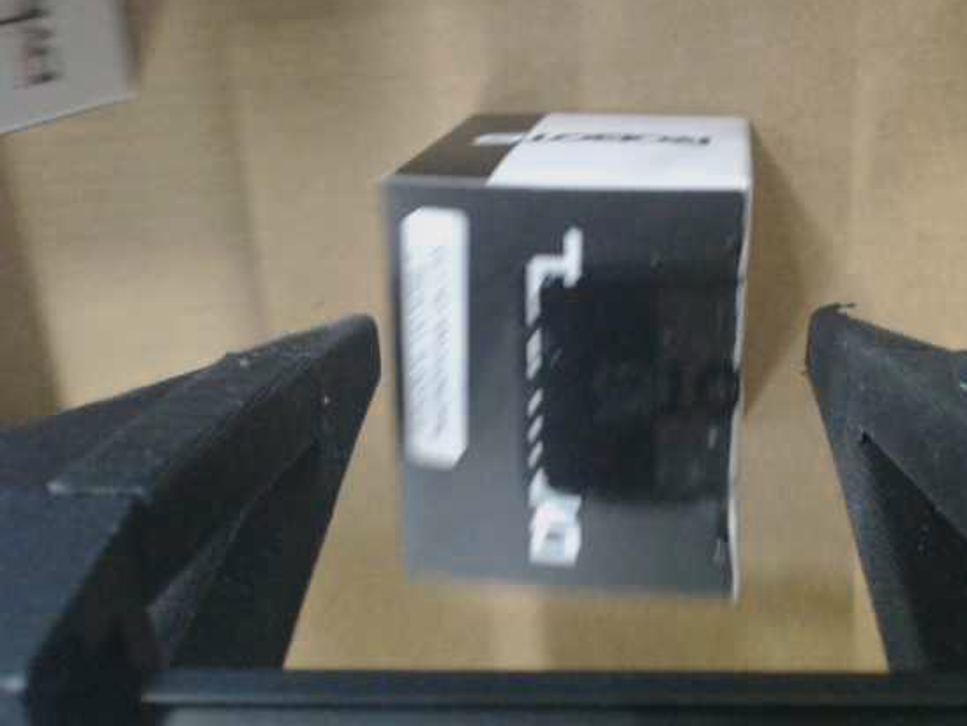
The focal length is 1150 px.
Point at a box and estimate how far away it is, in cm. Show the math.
Position in the image: (567, 248)
Endpoints: (397, 348), (740, 356)
Size in the image = sqrt((740 - 397)^2 + (356 - 348)^2) = 343 px
Actual size: about 4.5 cm
Distance = focal length * actual size / size in the image = 1150 * 4.5 / 343 = 15.1 cm
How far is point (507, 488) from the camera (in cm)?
15.5
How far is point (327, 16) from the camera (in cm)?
19.9
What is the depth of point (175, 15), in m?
0.203
